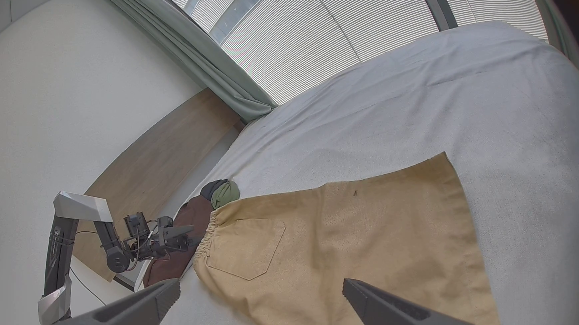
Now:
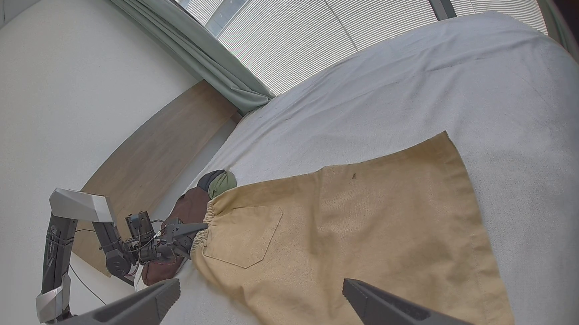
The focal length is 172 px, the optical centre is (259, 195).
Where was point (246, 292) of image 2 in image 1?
[250, 304]
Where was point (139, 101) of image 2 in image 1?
[143, 108]
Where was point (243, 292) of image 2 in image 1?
[247, 304]
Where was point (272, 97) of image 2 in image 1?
[275, 107]
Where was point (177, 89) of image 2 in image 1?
[180, 97]
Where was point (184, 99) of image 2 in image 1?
[188, 107]
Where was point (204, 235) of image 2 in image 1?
[206, 245]
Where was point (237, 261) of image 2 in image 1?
[241, 273]
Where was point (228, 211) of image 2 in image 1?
[231, 223]
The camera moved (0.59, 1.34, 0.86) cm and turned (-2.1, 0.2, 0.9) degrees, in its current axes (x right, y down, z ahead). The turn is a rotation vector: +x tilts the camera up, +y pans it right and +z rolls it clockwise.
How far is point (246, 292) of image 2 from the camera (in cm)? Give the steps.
Match in image 1: (250, 304)
Lens distortion: too large to triangulate
Depth by eye: about 20.2 cm
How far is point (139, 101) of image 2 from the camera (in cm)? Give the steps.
Match in image 1: (143, 108)
Lens distortion: too large to triangulate
Depth by eye: about 90.8 cm
